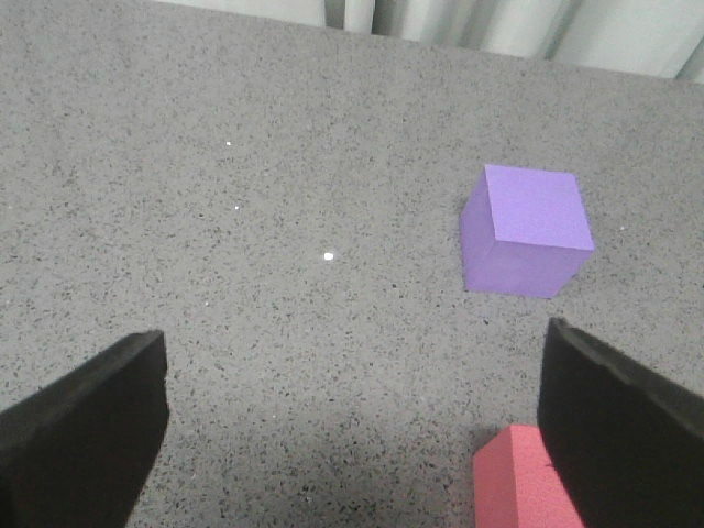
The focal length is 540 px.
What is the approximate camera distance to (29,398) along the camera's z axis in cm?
7.3

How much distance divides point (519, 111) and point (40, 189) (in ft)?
1.26

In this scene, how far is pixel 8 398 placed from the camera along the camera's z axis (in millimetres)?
289

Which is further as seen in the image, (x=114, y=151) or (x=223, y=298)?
(x=114, y=151)

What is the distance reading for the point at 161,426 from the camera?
0.10m

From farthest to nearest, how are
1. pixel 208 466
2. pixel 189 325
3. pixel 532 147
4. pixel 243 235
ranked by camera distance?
pixel 532 147
pixel 243 235
pixel 189 325
pixel 208 466

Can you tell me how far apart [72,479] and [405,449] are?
25.3cm

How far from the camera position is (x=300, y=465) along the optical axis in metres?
0.29

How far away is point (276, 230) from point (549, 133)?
257mm

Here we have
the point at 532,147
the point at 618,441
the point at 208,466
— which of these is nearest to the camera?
the point at 618,441

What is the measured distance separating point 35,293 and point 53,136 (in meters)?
0.13

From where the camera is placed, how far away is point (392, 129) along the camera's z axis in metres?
0.45

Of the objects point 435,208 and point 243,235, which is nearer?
point 243,235

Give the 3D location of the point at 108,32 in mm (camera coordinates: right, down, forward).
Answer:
(-213, -180, 474)

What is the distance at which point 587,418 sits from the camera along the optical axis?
0.09 meters

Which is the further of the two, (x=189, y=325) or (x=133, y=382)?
(x=189, y=325)

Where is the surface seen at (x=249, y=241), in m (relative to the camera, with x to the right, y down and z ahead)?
(-0.070, 0.001, 0.366)

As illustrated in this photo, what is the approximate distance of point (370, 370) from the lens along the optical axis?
323 mm

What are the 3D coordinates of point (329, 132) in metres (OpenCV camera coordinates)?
(-0.019, -0.087, 0.437)

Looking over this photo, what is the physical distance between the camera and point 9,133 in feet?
1.30

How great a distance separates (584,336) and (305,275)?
27.2 cm

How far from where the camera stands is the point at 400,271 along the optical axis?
367mm
